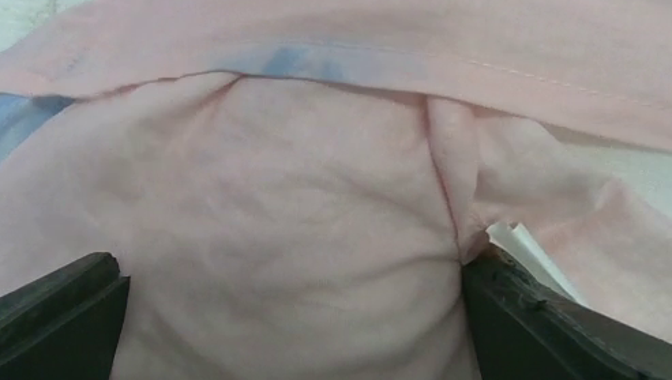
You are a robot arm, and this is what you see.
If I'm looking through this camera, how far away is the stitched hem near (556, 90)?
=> 0.160 meters
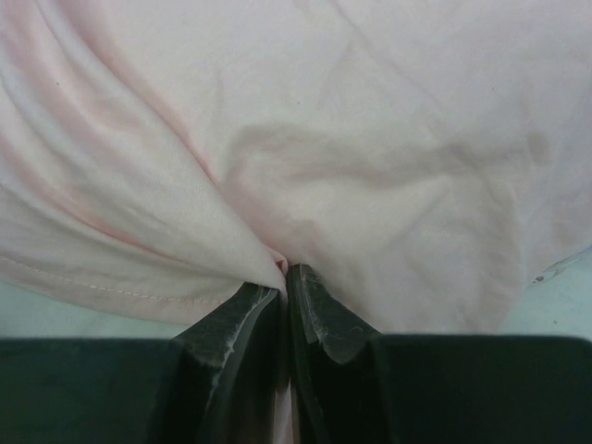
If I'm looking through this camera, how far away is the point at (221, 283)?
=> 0.147 meters
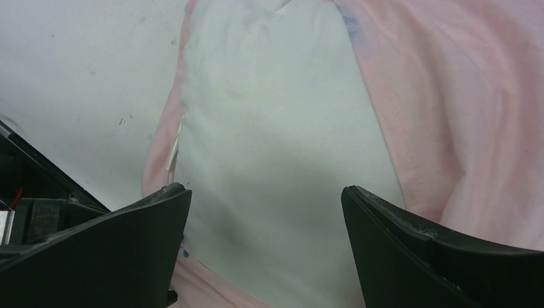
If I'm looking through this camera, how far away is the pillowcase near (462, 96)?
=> 0.293 meters
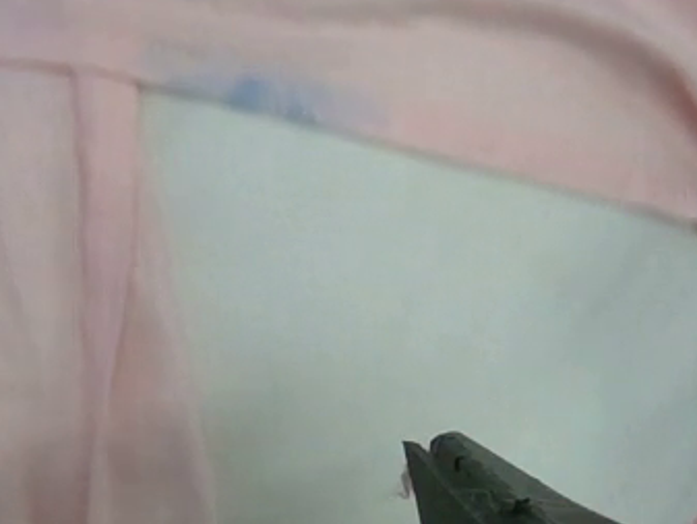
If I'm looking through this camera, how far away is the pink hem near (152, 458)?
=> 0.201 meters
